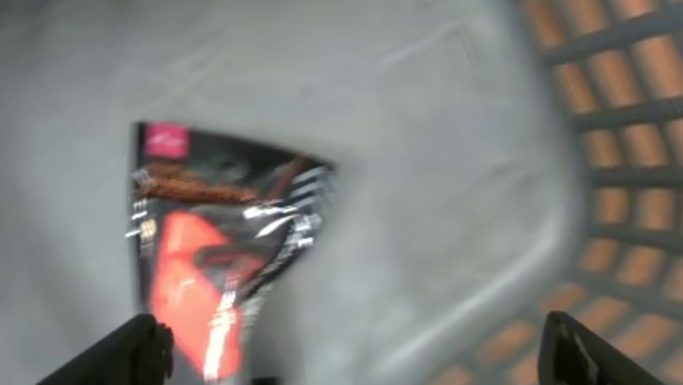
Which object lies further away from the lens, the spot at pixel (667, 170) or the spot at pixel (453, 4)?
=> The spot at pixel (453, 4)
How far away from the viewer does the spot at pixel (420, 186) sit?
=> Approx. 256 millimeters
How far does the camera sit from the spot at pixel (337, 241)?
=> Approx. 247 millimeters
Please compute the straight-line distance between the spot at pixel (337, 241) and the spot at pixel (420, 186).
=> Approx. 47 millimeters
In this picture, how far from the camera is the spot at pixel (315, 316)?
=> Approx. 245 millimeters
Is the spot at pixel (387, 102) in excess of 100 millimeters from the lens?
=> Yes
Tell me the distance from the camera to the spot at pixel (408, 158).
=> Approx. 254 millimeters
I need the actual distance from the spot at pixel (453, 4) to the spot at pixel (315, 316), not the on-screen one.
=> Approx. 160 millimeters
